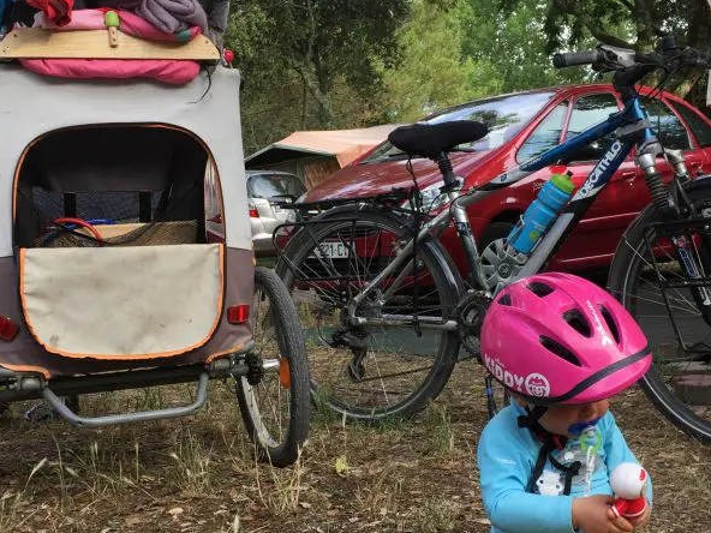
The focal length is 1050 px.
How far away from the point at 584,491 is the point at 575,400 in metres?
0.30

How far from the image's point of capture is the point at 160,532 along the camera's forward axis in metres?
3.47

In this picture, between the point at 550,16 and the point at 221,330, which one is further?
the point at 550,16

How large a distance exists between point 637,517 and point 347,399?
2854 millimetres

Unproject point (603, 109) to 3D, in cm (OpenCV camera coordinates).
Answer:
(180, -114, 767)

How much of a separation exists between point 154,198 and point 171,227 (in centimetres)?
56

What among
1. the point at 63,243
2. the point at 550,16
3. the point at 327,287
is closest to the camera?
the point at 63,243

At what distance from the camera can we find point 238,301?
387 centimetres

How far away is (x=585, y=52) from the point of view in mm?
4231

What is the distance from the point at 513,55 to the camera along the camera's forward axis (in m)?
56.7

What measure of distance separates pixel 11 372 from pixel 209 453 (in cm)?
103

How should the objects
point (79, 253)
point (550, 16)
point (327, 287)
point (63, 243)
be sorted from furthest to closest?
point (550, 16) > point (327, 287) > point (63, 243) > point (79, 253)

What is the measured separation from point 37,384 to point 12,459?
1.10m

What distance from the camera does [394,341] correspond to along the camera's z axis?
4.86 m

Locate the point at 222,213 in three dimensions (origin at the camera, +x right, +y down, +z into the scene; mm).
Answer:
(-497, -200, 3918)

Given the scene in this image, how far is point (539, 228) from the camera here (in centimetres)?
448

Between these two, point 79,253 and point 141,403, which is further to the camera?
point 141,403

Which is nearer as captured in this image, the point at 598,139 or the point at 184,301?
the point at 184,301

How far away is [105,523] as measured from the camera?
3.57 m

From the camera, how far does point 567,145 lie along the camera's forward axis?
4459 mm

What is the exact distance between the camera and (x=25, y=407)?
18.2 feet

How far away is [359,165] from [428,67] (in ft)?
117

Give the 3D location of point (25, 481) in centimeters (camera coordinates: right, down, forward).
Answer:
(-128, 84, 406)
